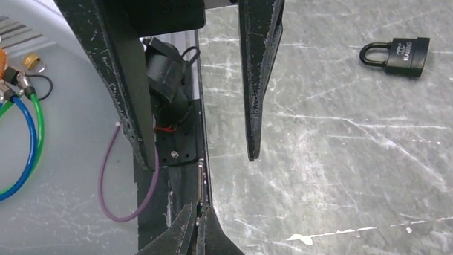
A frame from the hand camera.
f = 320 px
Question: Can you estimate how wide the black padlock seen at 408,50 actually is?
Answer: 54mm, roughly.

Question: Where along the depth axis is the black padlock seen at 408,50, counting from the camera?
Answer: 458mm.

